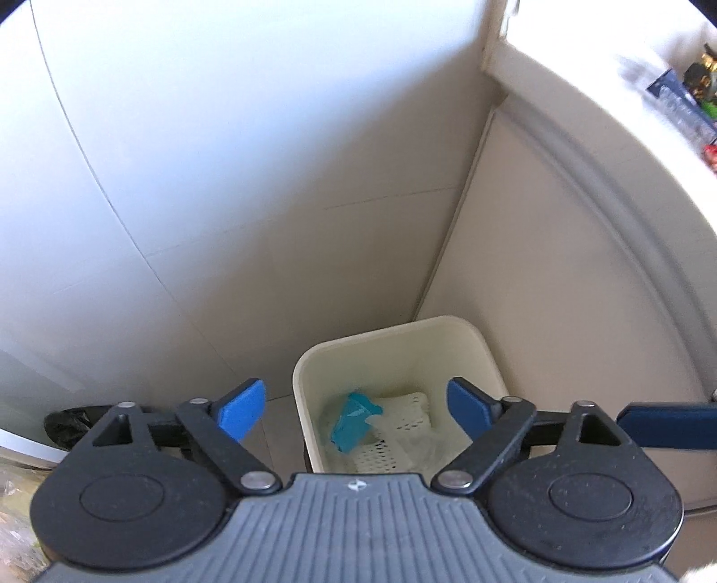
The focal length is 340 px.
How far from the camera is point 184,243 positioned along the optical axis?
0.941 feet

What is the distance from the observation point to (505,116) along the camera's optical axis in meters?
0.254

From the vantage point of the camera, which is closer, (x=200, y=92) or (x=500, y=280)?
(x=200, y=92)

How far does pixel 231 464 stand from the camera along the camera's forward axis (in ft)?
0.202

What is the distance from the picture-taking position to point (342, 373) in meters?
0.413

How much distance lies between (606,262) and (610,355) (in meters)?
0.079

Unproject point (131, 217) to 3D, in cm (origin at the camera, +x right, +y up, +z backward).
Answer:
(-20.4, 7.4, -23.6)

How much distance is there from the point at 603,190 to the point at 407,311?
0.403m

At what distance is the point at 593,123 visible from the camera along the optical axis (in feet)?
0.500

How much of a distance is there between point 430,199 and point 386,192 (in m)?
0.058

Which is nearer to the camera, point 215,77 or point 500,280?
point 215,77

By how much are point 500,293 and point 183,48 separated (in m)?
0.376

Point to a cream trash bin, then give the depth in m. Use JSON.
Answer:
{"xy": [447, 327], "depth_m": 0.399}

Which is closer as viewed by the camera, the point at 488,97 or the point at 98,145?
the point at 98,145

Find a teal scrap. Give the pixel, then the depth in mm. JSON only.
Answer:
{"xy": [352, 421], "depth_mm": 449}

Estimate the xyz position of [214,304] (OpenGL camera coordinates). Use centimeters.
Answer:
(-18.1, -0.5, -38.2)

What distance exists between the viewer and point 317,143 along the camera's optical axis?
0.251 m

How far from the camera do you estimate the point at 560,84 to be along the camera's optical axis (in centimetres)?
16.4

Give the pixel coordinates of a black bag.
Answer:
(67,424)

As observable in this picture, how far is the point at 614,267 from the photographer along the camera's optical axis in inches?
7.73
